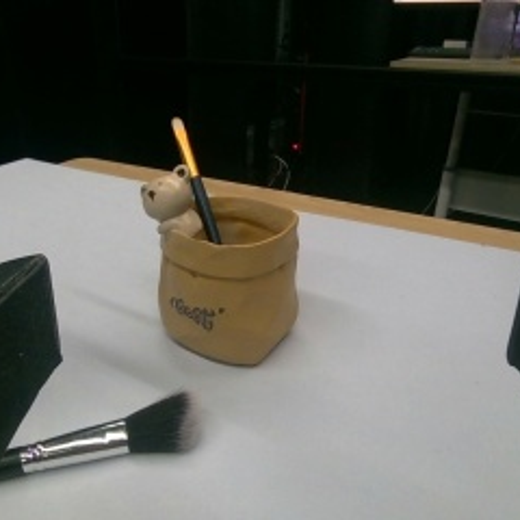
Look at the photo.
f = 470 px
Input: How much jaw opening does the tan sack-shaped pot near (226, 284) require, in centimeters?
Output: 7.5 centimeters
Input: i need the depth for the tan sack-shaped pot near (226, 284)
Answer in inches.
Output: 9.6 inches
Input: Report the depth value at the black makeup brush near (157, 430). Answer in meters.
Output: 0.212 meters
